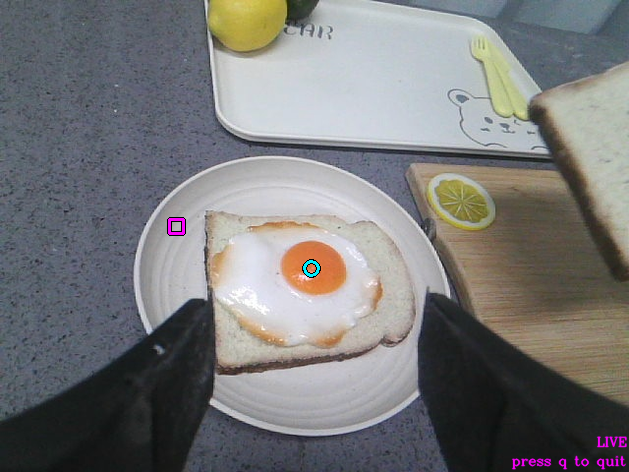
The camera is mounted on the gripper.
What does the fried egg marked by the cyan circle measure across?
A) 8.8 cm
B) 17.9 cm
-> A
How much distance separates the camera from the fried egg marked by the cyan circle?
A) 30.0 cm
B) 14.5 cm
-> A
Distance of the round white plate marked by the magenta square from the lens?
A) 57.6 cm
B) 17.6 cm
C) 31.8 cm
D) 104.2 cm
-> C
